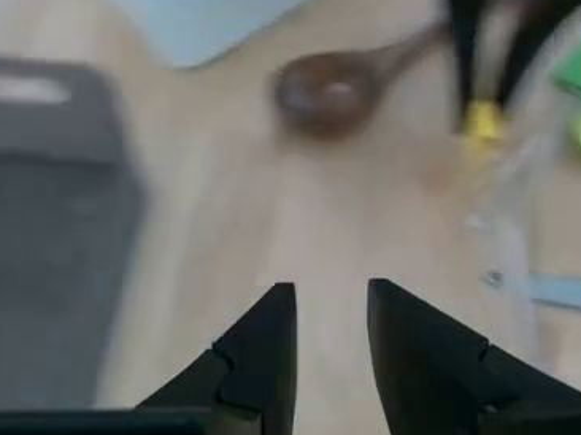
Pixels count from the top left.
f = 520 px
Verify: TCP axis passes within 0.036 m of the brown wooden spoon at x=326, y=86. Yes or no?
yes
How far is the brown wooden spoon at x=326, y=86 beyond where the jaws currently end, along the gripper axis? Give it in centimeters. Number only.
21.4
